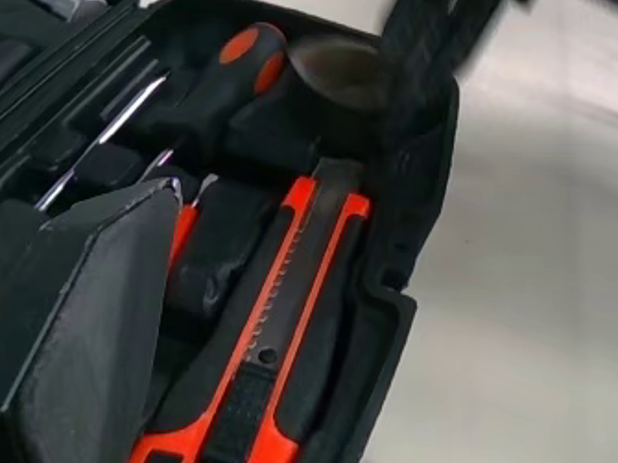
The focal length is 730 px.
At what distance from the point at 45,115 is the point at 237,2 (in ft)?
0.359

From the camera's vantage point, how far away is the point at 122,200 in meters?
0.088

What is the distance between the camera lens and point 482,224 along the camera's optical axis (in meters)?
0.277

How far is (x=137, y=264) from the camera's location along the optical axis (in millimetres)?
87

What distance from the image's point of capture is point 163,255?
9.7 cm

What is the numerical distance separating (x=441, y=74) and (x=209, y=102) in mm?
87

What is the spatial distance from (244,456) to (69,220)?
0.117 meters

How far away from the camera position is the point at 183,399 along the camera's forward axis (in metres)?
0.194

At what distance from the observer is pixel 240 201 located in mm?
243

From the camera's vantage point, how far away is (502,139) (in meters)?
0.320

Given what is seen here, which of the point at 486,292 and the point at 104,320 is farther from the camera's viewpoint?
the point at 486,292

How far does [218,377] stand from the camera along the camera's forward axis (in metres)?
0.199

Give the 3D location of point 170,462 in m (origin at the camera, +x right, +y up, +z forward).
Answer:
(-0.033, -0.055, 0.181)

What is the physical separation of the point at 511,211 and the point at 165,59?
15.3cm

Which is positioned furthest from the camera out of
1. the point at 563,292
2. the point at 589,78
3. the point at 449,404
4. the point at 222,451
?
the point at 589,78

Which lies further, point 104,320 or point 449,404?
point 449,404

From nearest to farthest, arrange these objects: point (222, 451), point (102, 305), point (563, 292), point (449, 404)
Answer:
point (102, 305)
point (222, 451)
point (449, 404)
point (563, 292)

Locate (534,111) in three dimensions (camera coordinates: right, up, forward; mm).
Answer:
(108, 58, 340)

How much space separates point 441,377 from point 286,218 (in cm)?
7.1

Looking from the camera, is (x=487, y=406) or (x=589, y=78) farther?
(x=589, y=78)

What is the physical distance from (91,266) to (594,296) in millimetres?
224

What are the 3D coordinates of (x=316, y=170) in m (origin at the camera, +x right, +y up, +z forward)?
(0.003, 0.022, 0.262)

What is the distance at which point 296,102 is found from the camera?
27.8 cm
